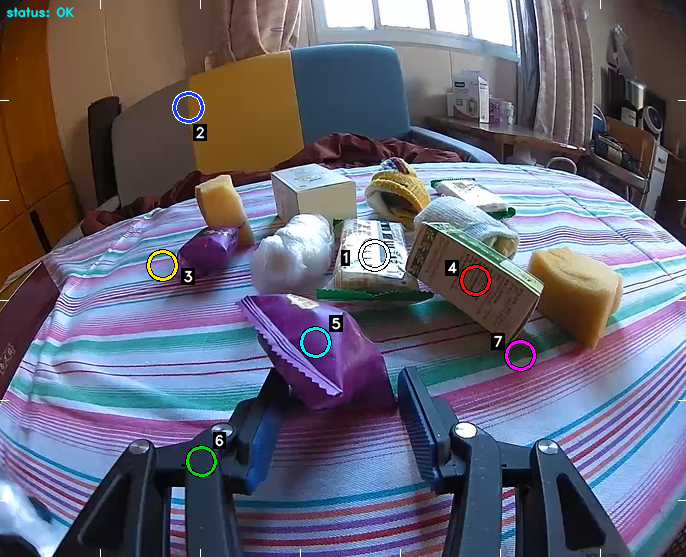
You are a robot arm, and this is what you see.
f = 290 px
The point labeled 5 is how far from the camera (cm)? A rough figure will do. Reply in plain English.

The distance between the lens and the point labeled 5 is 9 centimetres.

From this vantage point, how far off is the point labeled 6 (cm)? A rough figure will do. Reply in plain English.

The point labeled 6 sits 6 centimetres from the camera.

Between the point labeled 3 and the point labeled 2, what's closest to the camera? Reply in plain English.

Of the point labeled 3 and the point labeled 2, the lower depth value goes to the point labeled 3.

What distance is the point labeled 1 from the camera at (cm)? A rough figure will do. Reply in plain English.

Seen from the camera, the point labeled 1 lies at a depth of 18 centimetres.

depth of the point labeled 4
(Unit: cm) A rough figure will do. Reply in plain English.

From the viewpoint of this photo, the point labeled 4 is 14 centimetres away.

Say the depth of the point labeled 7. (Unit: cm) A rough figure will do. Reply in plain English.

From the lens, the point labeled 7 is about 13 centimetres away.

